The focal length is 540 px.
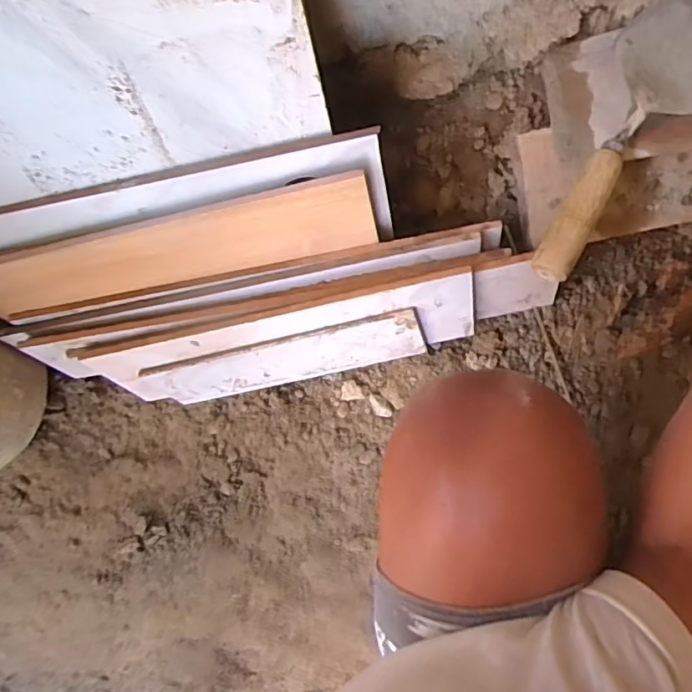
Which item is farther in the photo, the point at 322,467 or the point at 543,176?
the point at 322,467

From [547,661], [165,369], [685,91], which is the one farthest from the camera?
[165,369]

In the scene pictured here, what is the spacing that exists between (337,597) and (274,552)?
91mm

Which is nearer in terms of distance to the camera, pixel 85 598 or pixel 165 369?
pixel 165 369

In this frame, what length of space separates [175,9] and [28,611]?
773mm

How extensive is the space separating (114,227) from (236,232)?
0.11 m

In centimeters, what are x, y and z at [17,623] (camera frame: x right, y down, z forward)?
(-45.4, 38.4, 73.9)

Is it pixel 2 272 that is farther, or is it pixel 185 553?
pixel 185 553

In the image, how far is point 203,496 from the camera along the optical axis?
66.2 cm

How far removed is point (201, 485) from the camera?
665 mm

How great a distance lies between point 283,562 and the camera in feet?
2.11

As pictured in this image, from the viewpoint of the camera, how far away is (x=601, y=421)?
59.5 centimetres

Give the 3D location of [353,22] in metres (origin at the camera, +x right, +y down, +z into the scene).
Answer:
(0.006, -0.263, 0.435)

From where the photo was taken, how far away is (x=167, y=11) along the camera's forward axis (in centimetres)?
31.2

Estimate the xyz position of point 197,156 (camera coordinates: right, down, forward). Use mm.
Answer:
(-118, -150, 425)

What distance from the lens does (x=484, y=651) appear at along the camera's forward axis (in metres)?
0.24

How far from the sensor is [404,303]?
1.670 ft

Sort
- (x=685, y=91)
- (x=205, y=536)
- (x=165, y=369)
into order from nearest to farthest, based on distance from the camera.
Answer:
1. (x=685, y=91)
2. (x=165, y=369)
3. (x=205, y=536)

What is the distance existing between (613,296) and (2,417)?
69.0 cm

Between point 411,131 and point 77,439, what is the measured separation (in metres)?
0.57

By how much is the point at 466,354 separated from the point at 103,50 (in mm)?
437

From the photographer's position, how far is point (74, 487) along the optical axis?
0.70 metres

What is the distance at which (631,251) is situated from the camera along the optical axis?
56.9 centimetres
